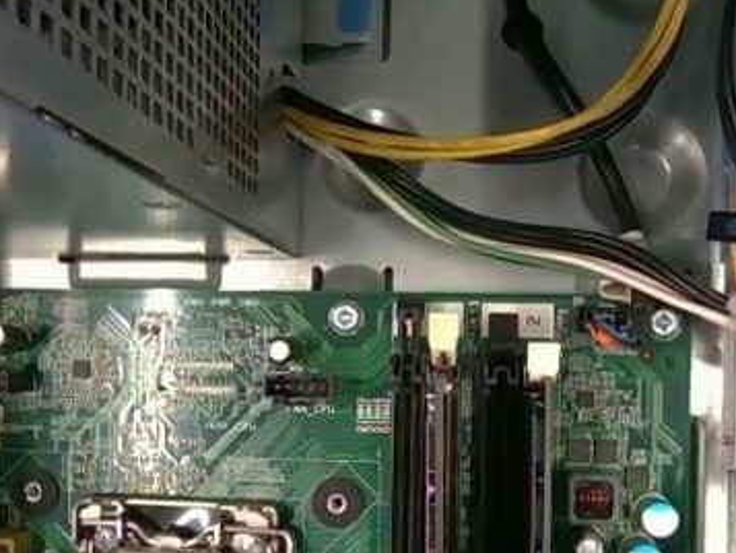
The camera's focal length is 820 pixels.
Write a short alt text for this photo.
The inside of an open computer case, with cables running above a green board.
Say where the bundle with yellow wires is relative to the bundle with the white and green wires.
The bundle with yellow wires is above the one with the white and green wires.
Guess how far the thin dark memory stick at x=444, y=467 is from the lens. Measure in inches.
6.8
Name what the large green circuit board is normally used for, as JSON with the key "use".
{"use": "connecting the parts of a computer so they can work together"}
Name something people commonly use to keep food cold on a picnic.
A cool box with ice packs
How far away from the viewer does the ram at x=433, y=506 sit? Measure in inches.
6.7
